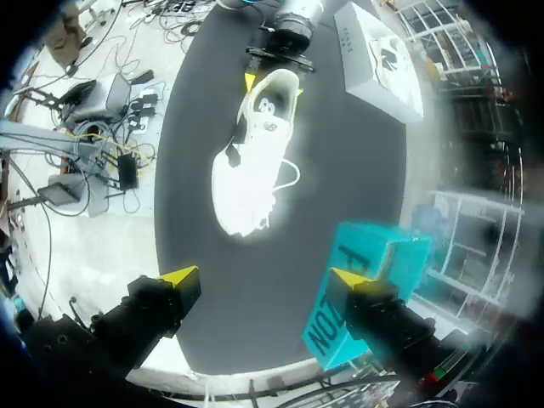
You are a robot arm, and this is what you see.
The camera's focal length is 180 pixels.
Operator: Could you work out the distance between the shoe near [255, 153] and the surface at [367, 184], in centimeters?
Robot: 34.1
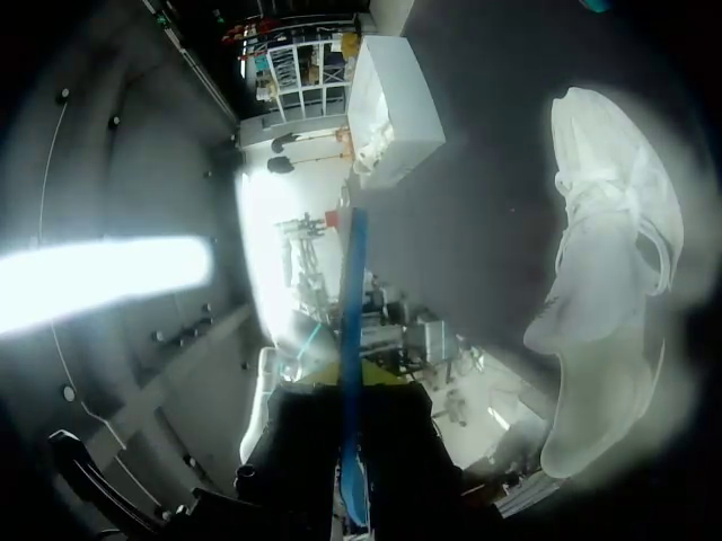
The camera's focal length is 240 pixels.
Operator: Could you work out the distance between the surface at [182, 367] and the surface at [339, 136], in centimeters?
Robot: 503.9
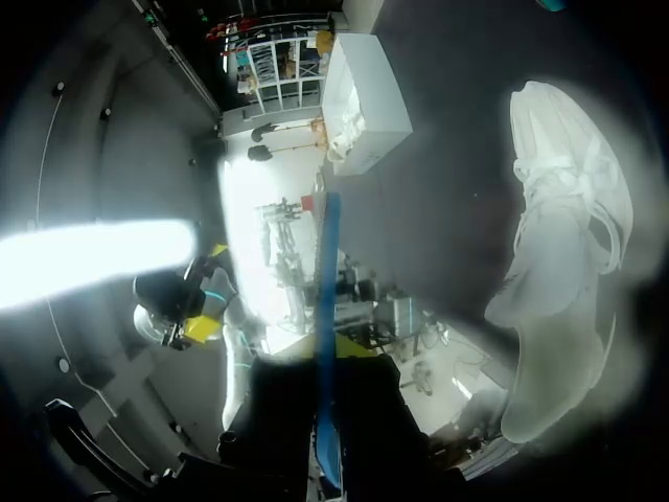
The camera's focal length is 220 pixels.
Operator: Could you work out the distance between the surface at [158, 160] and the surface at [406, 321], in centimeters?
Robot: 430.5
